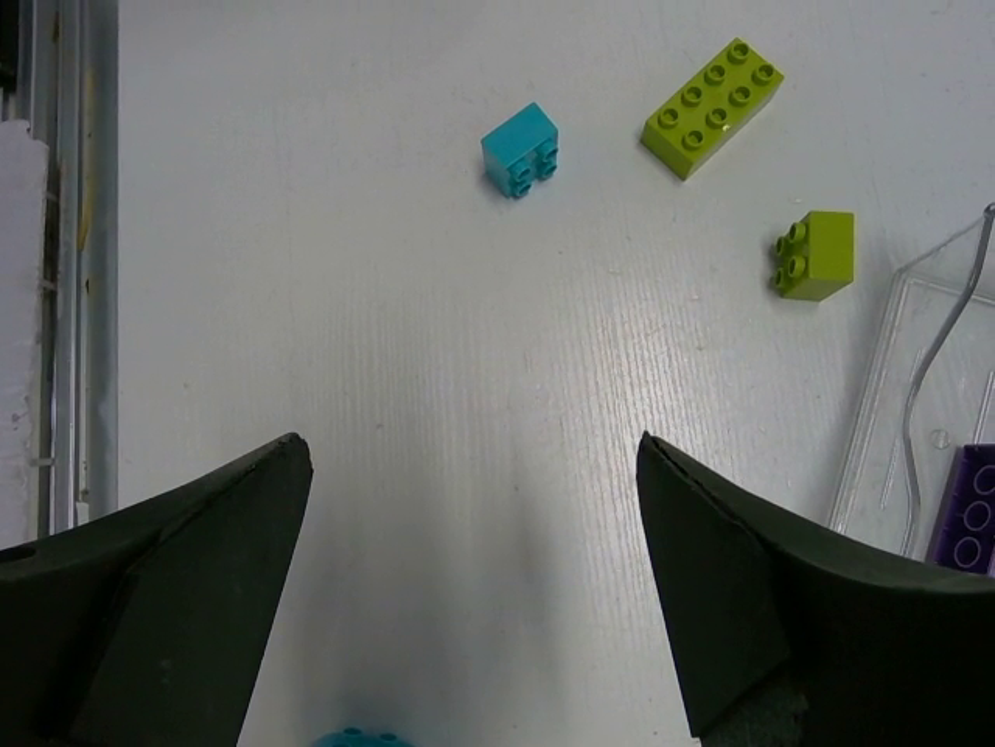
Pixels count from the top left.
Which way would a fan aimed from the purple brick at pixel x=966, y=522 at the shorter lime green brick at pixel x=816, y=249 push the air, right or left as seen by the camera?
Left.
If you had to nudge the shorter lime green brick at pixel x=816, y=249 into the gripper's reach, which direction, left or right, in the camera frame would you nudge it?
Left.
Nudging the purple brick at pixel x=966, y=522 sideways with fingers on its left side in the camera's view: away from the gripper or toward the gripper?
Away from the gripper.
